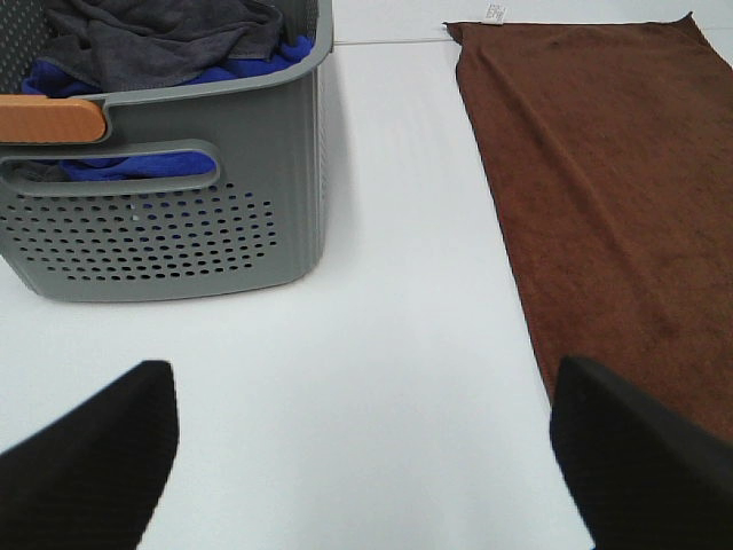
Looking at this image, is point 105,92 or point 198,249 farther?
point 105,92

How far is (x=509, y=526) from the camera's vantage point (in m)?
0.334

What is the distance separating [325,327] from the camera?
0.426 m

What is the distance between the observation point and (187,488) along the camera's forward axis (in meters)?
0.348

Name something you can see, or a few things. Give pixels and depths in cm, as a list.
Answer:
- grey perforated basket (173, 229): 36.9 cm

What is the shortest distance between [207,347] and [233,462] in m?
0.089

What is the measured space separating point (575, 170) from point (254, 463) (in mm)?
384

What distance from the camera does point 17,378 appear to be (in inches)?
15.62

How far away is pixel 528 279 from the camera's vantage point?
1.501ft

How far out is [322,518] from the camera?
0.337m

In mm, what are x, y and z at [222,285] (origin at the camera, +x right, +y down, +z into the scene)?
(-107, 27, 429)

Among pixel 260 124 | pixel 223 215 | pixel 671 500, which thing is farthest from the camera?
pixel 223 215

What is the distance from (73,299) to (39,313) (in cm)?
3.5

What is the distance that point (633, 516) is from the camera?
91 millimetres

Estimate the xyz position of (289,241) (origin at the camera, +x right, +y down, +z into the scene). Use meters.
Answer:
(-0.054, -0.006, 0.409)

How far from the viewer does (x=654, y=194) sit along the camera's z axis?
52.6 centimetres

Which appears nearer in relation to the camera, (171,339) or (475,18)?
(171,339)

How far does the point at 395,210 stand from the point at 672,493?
436 mm
